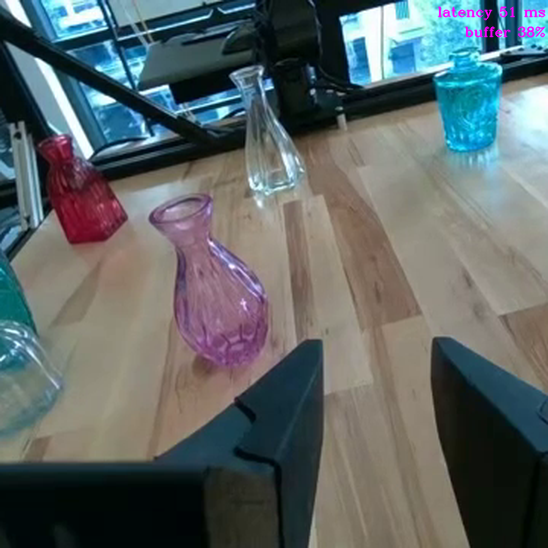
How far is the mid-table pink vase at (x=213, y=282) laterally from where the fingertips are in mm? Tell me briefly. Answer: About 83 mm to the left, I think.
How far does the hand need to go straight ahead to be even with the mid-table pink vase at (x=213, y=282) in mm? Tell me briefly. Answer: Still 186 mm.
